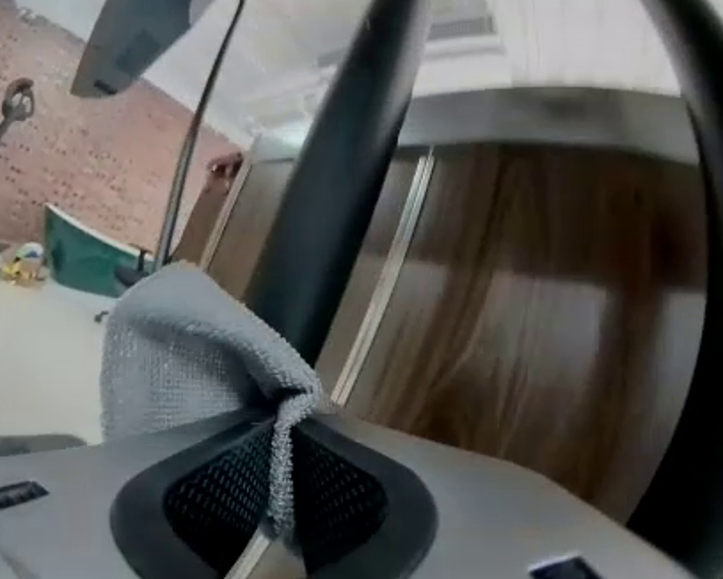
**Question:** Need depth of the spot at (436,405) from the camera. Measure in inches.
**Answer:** about 8.9 inches

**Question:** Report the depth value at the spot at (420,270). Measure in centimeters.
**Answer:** about 26.4 centimeters

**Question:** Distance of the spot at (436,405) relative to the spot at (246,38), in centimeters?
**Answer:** about 344.1 centimeters

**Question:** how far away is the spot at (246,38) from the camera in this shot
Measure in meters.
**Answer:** about 1.945 meters

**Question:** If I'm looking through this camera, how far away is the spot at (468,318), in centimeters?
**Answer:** about 23.5 centimeters

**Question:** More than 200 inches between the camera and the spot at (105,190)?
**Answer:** no

